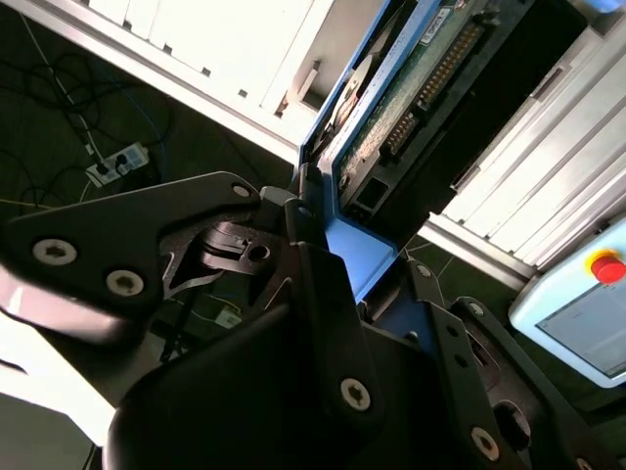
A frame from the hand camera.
What's the range from the camera to the spot at pixel (484, 373), in centimeters? 10.8 cm
So which is further, the spot at pixel (48, 48) or the spot at pixel (335, 320)? The spot at pixel (48, 48)
How far back from the lens is the spot at pixel (380, 219), in centimeters? 12.5 cm
Give the depth of the spot at pixel (312, 257) relative to the camera. Report lengths in centimeters. 9.3 cm
Does the spot at pixel (203, 185) or the spot at pixel (102, 366) sit farther from the camera? The spot at pixel (203, 185)
How far apart, point to point, are the spot at pixel (203, 185) and the spot at pixel (312, 257), in centimeters? 3.6 cm
